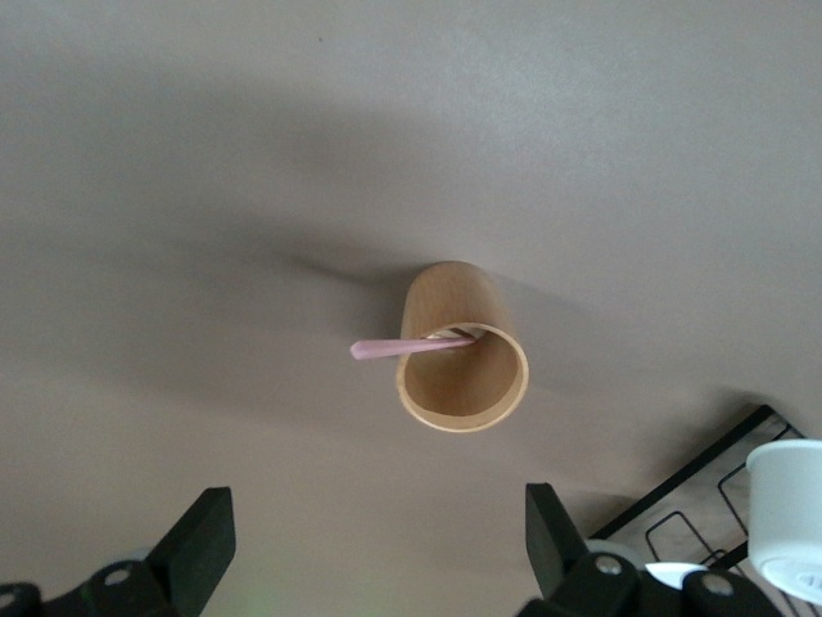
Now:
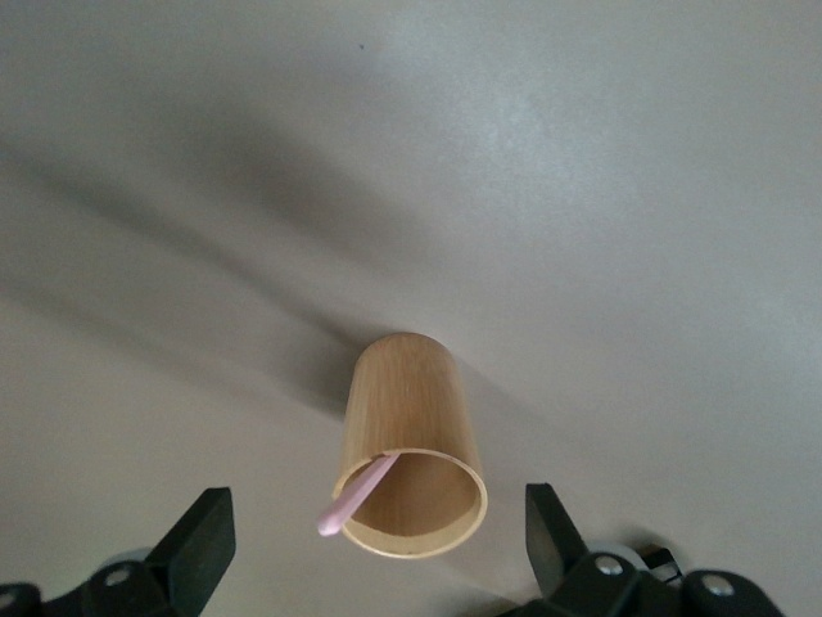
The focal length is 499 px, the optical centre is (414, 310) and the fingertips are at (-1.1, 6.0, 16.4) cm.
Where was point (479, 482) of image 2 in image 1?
[514, 343]
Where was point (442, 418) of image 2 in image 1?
[470, 303]
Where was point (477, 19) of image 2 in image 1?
out of view
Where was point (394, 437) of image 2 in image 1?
[430, 323]
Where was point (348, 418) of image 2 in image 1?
[400, 333]
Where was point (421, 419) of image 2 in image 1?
[452, 307]
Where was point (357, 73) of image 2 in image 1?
[324, 61]
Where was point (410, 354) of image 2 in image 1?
[443, 273]
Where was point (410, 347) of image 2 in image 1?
[442, 269]
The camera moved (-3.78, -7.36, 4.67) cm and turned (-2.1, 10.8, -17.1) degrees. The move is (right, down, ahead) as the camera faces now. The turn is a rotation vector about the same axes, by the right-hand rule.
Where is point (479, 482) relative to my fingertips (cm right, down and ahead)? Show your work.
Same point in image 1: (514, 343)
Lens distortion: small
Without the rotation = (514, 343) rotated by (2.1, -10.8, 17.1) degrees = (409, 338)
Parallax in y = 338 - 482 = -144 px
Pixels from centre = 338 - 310 = 28 px
Depth = (focal length * move down - pixels from centre * move ahead) / parallax = (499 * (-7.36) - 28 * 4.67) / (-144) = (-3672.64 - 130.76) / (-144) = -3803.4 / (-144) = 26.4 cm
Right of the camera = (x - centre x) * depth / focal length = (479 - 414) * 26.4 / 499 = 3.4 cm
Down from the camera = (y - centre y) * depth / focal length = (482 - 310) * 26.4 / 499 = 9.1 cm
From the fingertips = (right, down, depth) - fingertips = (3.4, 9.1, 26.4) - (-1.1, 6.0, 16.4) = (4.5, 3.1, 10.0) cm
Between the fingers? no
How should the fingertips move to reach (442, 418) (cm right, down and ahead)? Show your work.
Same point in image 1: (470, 303)
Lens distortion: small
Without the rotation = (470, 303) rotated by (2.1, -10.8, 17.1) degrees = (379, 288)
Parallax in y = 288 - 418 = -130 px
Pixels from centre = 288 - 310 = -22 px
Depth = (focal length * move down - pixels from centre * move ahead) / parallax = (499 * (-7.36) - (-22) * 4.67) / (-130) = (-3672.64 - (-102.74)) / (-130) = -3569.9 / (-130) = 27.5 cm
Right of the camera = (x - centre x) * depth / focal length = (442 - 414) * 27.5 / 499 = 1.5 cm
Down from the camera = (y - centre y) * depth / focal length = (418 - 310) * 27.5 / 499 = 6.0 cm
From the fingertips = (right, down, depth) - fingertips = (1.5, 6.0, 27.5) - (-1.1, 6.0, 16.4) = (2.6, 0.0, 11.1) cm
Between the fingers? no
